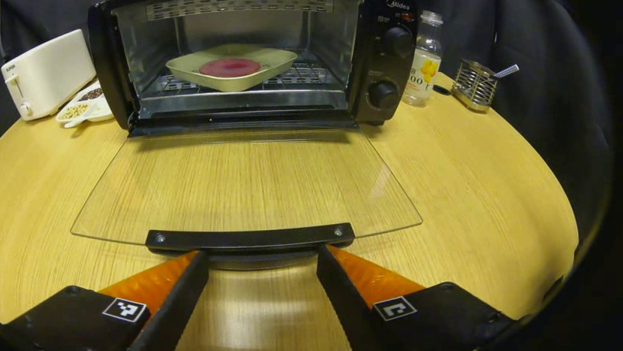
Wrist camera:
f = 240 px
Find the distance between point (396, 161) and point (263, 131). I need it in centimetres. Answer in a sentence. The 3D distance between point (396, 161) and point (263, 131) comes to 16.4 centimetres.
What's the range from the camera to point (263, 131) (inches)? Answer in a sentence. The camera is separated from point (263, 131) by 11.0 inches.
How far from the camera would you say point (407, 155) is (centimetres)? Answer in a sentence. The estimated depth of point (407, 155) from the camera is 27.8 centimetres.
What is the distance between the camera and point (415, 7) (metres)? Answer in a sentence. Looking through the camera, point (415, 7) is about 0.170 metres away.
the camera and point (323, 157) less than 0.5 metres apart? Yes.
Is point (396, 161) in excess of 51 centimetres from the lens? No.
